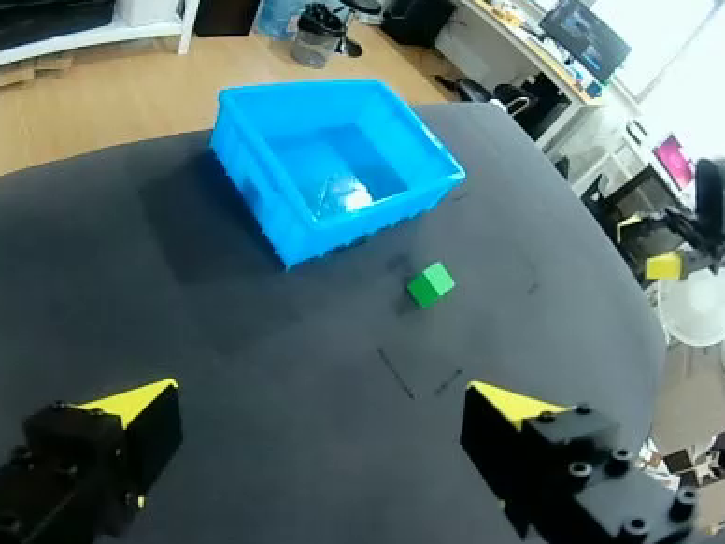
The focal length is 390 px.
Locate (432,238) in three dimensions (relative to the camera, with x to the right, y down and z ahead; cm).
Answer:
(8.1, -3.8, 45.1)

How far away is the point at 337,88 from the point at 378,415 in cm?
33.8

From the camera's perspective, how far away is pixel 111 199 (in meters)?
0.29

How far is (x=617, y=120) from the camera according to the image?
2458mm

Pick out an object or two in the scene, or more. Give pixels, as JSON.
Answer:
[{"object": "box", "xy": [341, 214]}]

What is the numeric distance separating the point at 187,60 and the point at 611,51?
2.65 meters

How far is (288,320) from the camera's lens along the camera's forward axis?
0.31 meters

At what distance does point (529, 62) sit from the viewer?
241.8 cm

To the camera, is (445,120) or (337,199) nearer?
(337,199)

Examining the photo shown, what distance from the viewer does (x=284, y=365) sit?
290 millimetres

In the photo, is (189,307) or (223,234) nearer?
(189,307)

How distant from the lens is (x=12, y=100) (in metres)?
0.94

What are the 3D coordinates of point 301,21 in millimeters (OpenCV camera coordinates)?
(-285, -1285, 1712)

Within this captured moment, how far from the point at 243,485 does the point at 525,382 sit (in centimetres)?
31.7

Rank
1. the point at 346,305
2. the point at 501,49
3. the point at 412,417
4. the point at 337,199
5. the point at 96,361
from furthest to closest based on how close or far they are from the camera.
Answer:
the point at 501,49 > the point at 337,199 > the point at 346,305 > the point at 412,417 > the point at 96,361

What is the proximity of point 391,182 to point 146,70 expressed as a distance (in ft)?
4.89

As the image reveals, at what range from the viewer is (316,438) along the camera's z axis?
269 millimetres

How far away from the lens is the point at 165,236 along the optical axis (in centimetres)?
29.6
